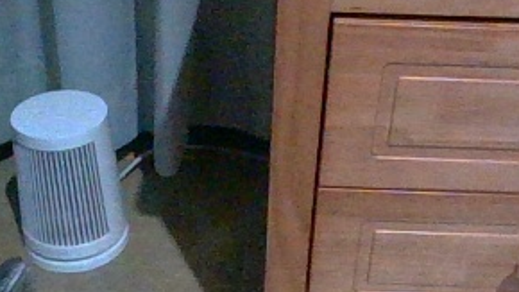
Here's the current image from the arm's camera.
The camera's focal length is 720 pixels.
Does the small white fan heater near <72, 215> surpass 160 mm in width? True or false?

False

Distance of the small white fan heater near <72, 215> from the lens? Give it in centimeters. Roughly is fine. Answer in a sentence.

The camera sees the small white fan heater near <72, 215> at a depth of 83 cm.

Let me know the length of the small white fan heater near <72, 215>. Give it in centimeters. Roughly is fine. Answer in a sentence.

The span of the small white fan heater near <72, 215> along its longest direction is 22 cm.

